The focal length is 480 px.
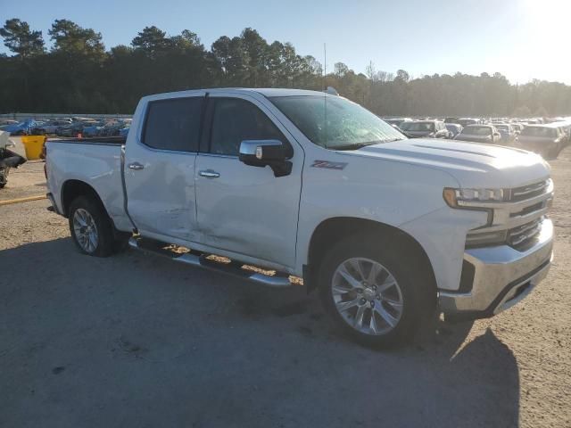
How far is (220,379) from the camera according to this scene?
3.27m

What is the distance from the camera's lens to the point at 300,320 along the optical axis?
4.19 m

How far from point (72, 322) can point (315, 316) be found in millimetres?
2105

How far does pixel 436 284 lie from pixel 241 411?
1521 mm

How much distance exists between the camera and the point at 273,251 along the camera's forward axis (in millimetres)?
4008

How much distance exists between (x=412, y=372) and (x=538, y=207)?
1.52 meters

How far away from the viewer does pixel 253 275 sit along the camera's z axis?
4.05 meters

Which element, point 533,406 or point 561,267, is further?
point 561,267

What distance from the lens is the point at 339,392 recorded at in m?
3.11

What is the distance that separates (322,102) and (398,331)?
2.26 metres

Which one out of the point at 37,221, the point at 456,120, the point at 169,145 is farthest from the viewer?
the point at 456,120

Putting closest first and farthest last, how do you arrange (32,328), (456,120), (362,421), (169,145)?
(362,421), (32,328), (169,145), (456,120)

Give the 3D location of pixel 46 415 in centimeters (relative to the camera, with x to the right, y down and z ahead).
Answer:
(-144, 121, 290)

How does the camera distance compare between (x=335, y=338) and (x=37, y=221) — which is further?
(x=37, y=221)

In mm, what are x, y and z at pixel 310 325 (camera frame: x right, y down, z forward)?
(208, 948, 4078)

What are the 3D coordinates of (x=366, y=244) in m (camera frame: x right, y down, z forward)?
(0.58, 0.22, 3.44)

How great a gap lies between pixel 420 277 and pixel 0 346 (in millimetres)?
3229

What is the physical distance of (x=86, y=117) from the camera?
78.8 metres

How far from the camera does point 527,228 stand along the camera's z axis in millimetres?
3455

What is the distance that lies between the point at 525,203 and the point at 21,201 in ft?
30.7

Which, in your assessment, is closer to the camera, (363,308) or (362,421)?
(362,421)

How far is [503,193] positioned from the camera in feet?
10.1

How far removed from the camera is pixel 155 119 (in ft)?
16.7
